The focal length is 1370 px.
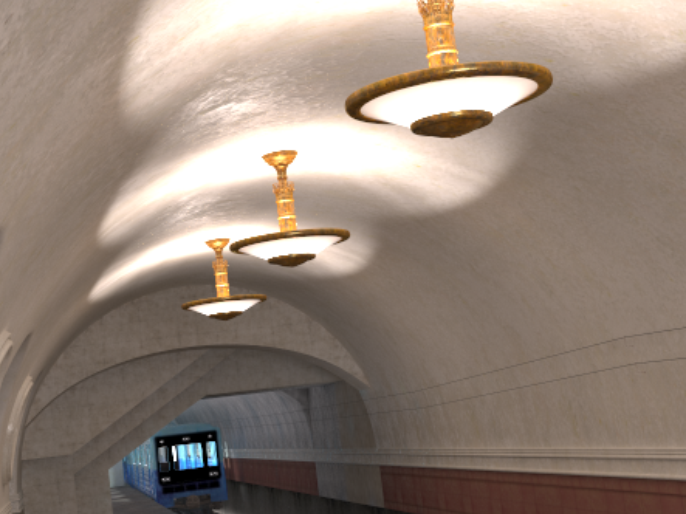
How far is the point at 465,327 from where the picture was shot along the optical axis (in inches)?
603

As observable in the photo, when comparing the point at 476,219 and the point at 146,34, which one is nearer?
the point at 146,34

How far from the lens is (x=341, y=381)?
79.2ft

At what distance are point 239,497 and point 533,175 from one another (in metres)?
31.7

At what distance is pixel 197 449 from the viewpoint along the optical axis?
136ft

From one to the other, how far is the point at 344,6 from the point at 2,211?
92.1 inches

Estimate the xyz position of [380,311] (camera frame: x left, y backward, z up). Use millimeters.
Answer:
(-475, -17761, -708)

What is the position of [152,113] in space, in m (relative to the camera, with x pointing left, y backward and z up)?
(1.11, -7.93, 0.83)

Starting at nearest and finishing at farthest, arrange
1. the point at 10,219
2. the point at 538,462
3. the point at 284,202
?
the point at 10,219, the point at 284,202, the point at 538,462

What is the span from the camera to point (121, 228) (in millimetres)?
11974

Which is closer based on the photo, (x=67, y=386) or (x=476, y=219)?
(x=476, y=219)

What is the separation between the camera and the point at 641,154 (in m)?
9.21

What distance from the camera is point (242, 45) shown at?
7558 millimetres

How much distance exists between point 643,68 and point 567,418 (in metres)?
6.02

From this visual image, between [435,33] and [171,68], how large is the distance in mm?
1424

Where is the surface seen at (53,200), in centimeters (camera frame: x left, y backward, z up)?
(164, -768, 32)

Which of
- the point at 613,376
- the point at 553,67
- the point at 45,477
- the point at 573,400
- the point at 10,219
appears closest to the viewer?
the point at 10,219

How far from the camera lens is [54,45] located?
4870 mm

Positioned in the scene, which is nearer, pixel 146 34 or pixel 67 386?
pixel 146 34

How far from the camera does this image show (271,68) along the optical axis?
27.7 ft

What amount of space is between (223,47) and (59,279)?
4629 mm

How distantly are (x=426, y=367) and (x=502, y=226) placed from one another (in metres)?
5.77

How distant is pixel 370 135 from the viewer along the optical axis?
35.8ft
